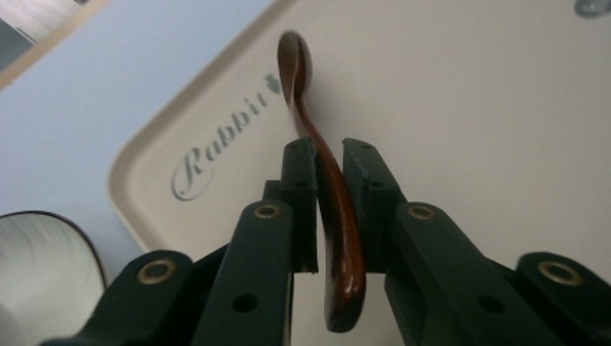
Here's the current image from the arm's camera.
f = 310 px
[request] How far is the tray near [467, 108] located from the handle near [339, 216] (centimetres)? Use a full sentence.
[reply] A straight line from the tray near [467, 108] to the handle near [339, 216] would be 11.4 cm long.
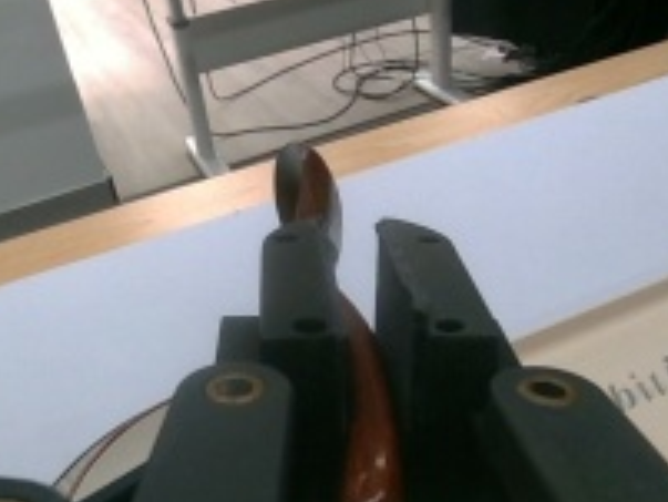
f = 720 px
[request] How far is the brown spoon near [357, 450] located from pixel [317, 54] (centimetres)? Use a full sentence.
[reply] A straight line from the brown spoon near [357, 450] to pixel [317, 54] would be 276.5 cm long.
